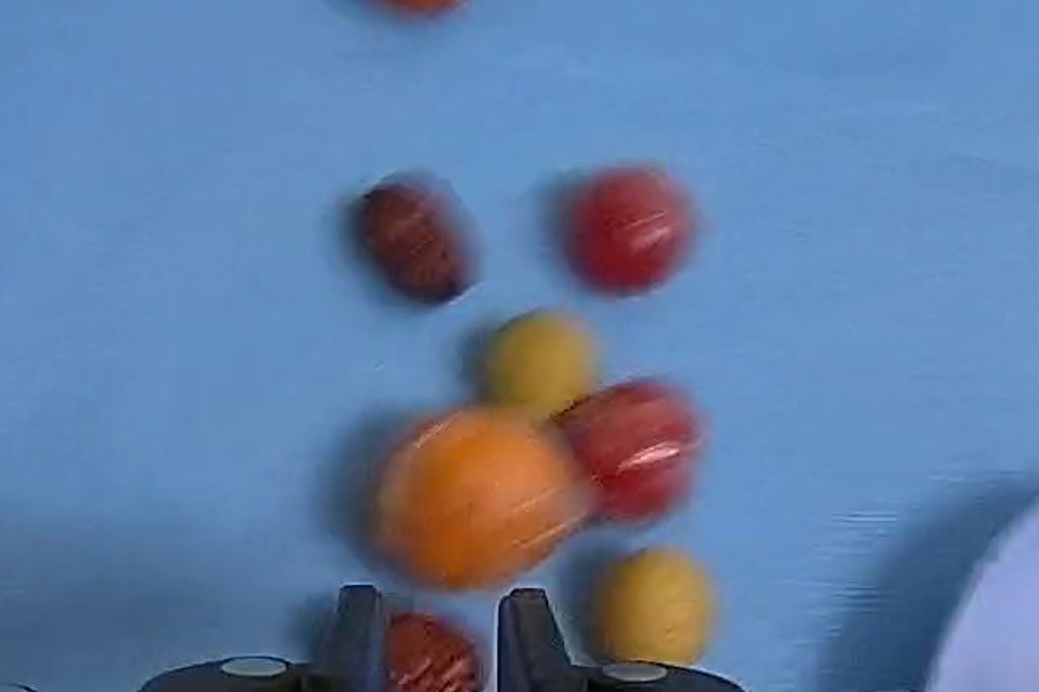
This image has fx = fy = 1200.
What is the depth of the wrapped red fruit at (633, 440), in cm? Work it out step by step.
True span ≈ 3.2 cm
Edge pixels: (610, 385), (666, 514)
Span in pixels = √((666 − 610)² + (514 − 385)²) = 141 px
Distance = focal length × true span ÷ span in pixels = 1200 × 3.2 ÷ 141 = 27.2 cm
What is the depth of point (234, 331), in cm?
27.4
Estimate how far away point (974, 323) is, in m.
0.333
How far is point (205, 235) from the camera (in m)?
0.285
